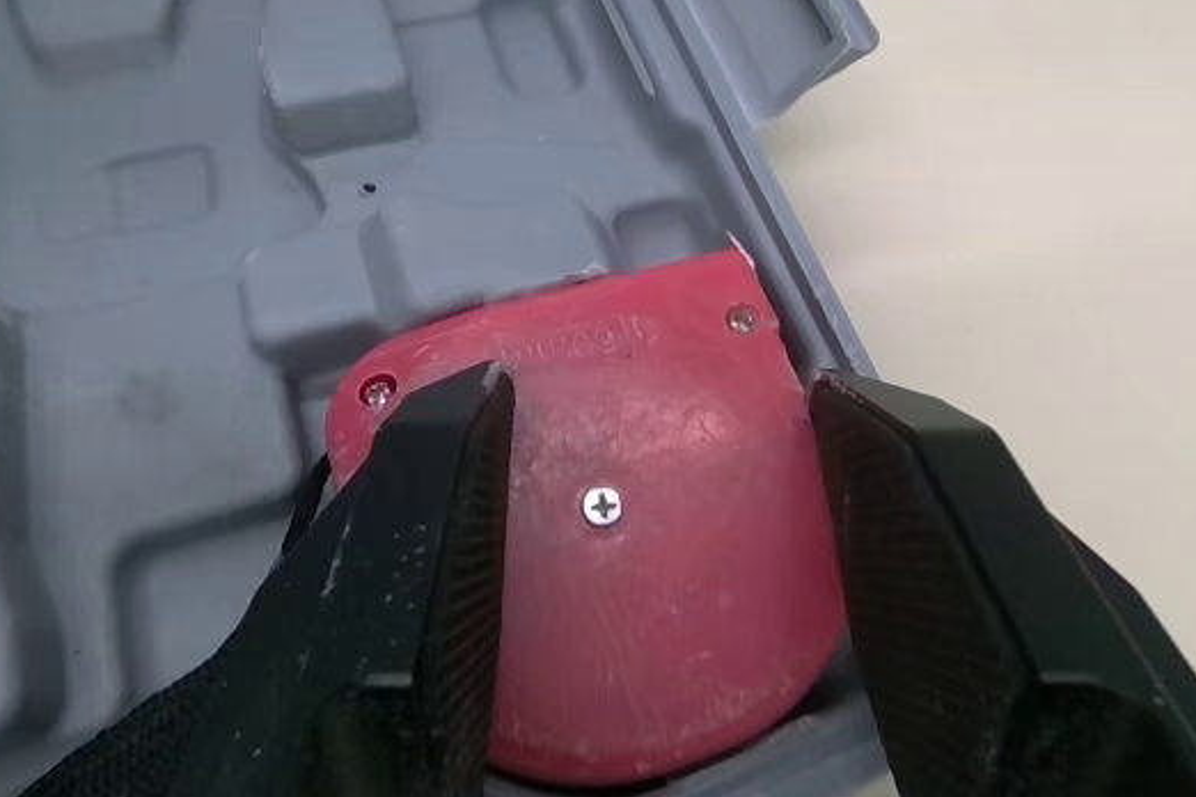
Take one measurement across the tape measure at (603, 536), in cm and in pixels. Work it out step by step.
Physical span ≈ 5.5 cm
Edges: (522, 302), (684, 765)
Span in pixels = √((684 - 522)² + (765 - 302)²) = 491 px
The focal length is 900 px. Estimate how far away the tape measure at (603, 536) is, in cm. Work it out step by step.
Depth = focal length · physical span / span in pixels = 900 · 5.5 / 491 = 10.1 cm
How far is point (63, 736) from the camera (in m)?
0.095
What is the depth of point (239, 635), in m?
0.063
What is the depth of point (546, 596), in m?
0.093
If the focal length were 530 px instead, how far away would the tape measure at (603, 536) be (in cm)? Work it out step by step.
Depth = focal length · physical span / span in pixels = 530 · 5.5 / 491 = 5.9 cm
